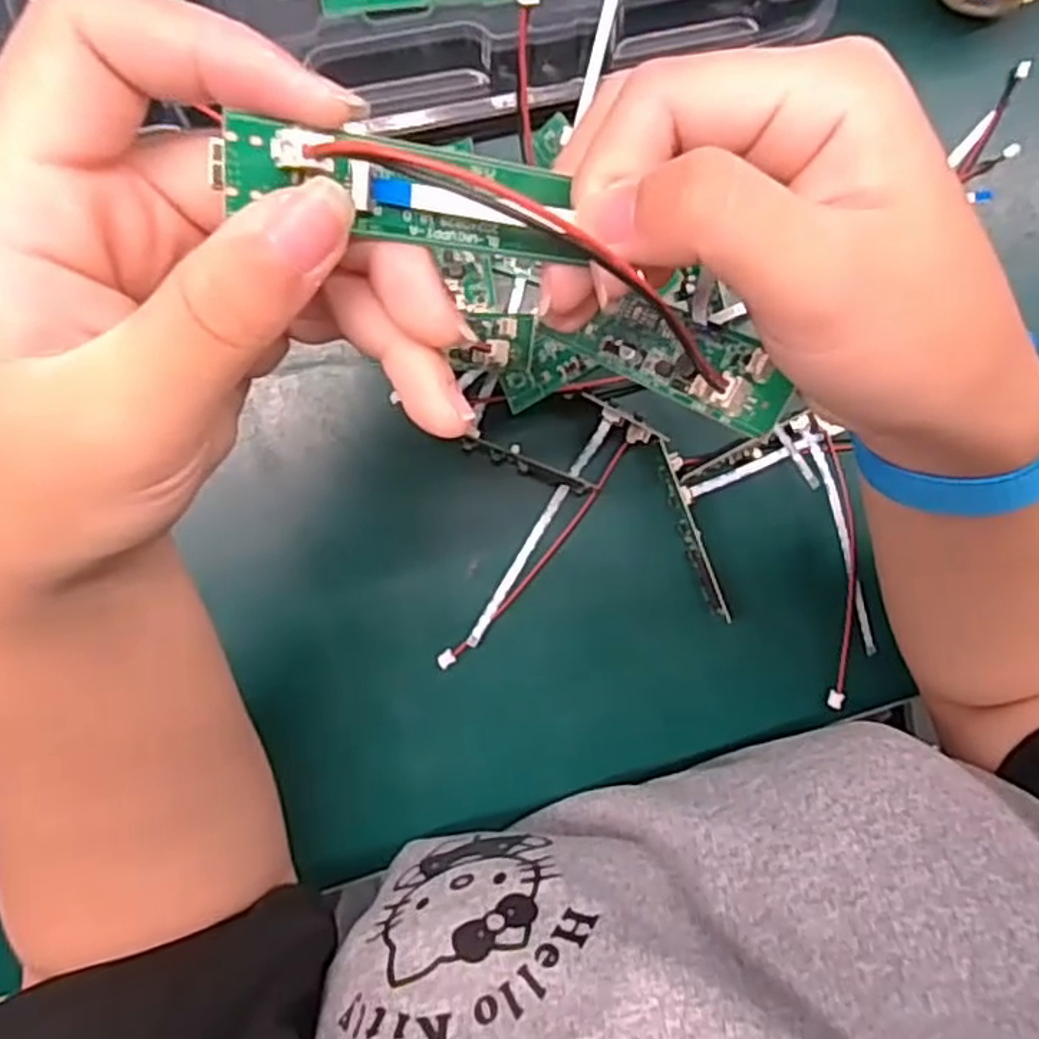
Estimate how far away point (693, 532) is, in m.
0.354
